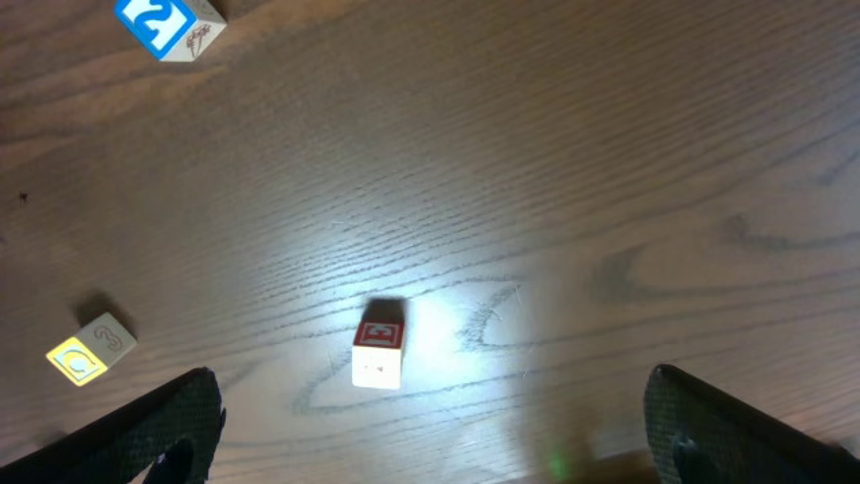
1. If the cube near (378, 344) and the block near (90, 351) swapped places, on which side of the block near (90, 351) would the cube near (378, 344) then be in the image, right or left?
left
2. If the cube near (378, 344) were turned to face the block near (90, 351), would it be facing to the right or left in the photo?
left
